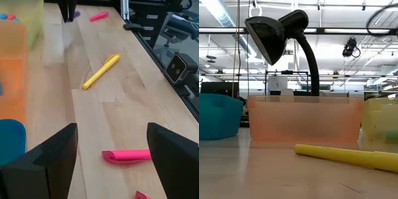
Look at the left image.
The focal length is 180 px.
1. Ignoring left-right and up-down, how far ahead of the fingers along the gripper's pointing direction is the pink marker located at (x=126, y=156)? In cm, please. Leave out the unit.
8.6
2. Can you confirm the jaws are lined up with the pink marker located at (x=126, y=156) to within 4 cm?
nope
